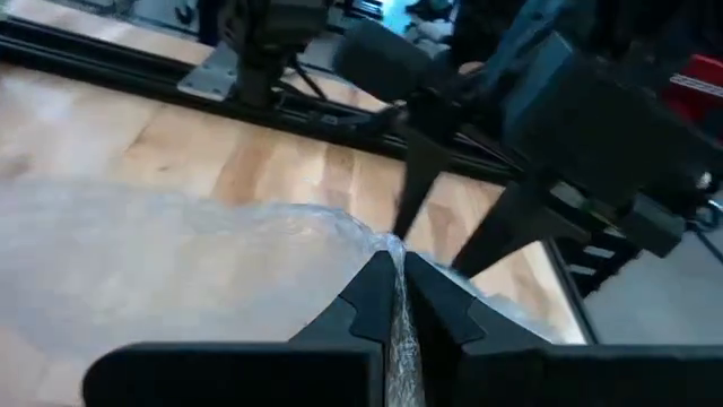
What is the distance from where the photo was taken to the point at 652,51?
15.2 centimetres

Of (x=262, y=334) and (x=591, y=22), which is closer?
(x=591, y=22)

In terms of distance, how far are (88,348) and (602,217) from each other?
29.6 centimetres

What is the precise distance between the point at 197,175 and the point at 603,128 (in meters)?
0.340

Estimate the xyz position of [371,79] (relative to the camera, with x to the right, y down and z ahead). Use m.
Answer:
(0.003, -0.059, 0.172)

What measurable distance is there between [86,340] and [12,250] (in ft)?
0.312

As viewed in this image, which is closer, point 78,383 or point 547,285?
point 78,383

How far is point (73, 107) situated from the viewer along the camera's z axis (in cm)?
38.3

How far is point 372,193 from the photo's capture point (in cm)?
41.4

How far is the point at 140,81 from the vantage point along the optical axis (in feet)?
1.415

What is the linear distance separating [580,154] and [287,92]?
1.369 ft

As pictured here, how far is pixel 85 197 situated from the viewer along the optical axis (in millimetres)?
302

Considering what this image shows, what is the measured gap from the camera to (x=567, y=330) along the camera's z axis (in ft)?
1.119

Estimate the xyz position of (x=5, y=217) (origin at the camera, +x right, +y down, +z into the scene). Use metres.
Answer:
(-0.267, 0.009, 0.269)

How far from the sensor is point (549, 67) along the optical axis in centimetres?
12.3

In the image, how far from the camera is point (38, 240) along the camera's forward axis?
263 mm

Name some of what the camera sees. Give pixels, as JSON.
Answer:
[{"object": "bubble wrap", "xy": [393, 248]}]

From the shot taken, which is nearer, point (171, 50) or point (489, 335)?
point (489, 335)
